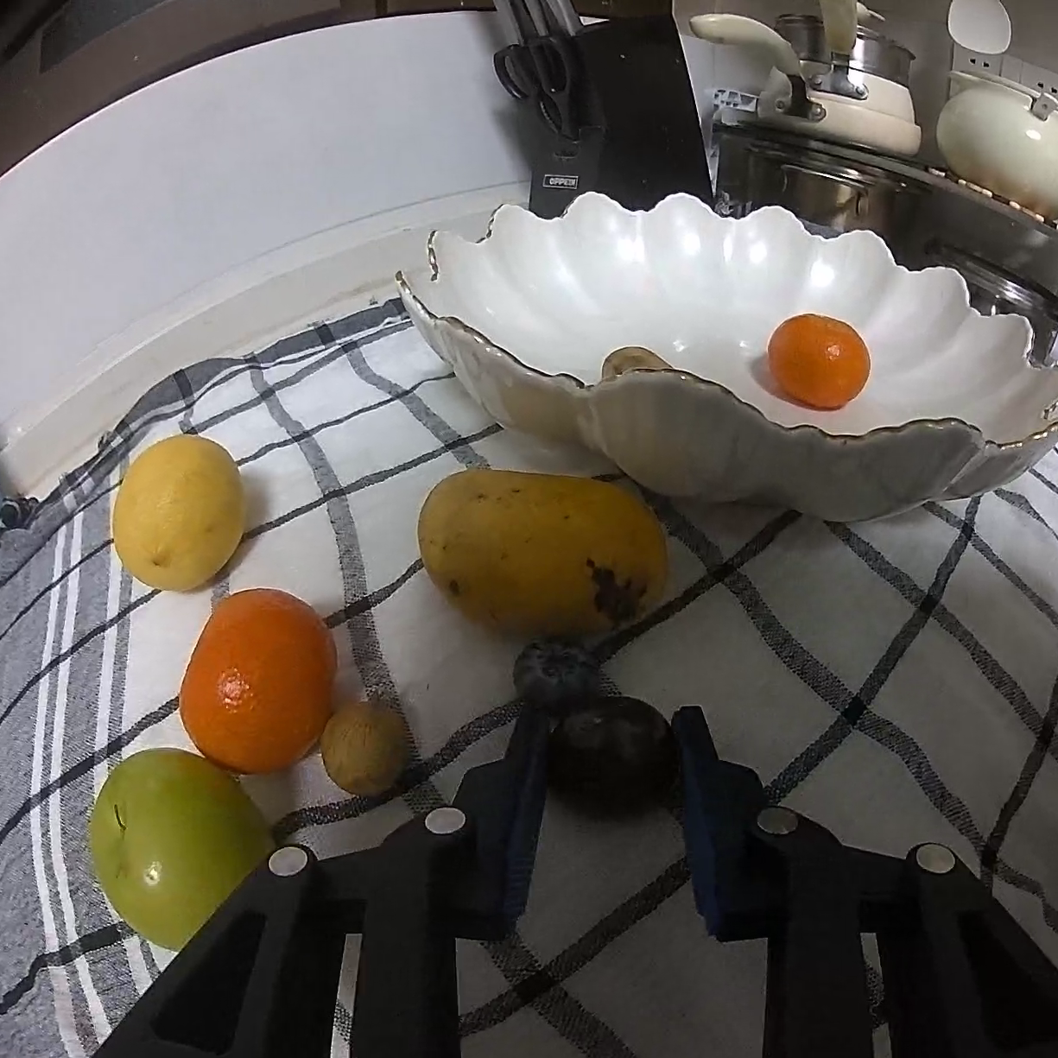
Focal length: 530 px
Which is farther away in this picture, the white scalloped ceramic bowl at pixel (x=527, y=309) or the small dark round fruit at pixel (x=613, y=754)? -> the white scalloped ceramic bowl
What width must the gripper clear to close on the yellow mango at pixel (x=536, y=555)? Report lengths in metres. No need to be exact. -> approximately 0.04 metres
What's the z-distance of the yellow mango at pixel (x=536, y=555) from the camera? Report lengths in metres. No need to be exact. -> approximately 0.12 metres
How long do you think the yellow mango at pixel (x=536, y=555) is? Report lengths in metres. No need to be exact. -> approximately 0.07 metres
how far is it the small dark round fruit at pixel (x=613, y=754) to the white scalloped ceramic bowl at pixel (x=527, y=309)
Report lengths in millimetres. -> approximately 226 millimetres
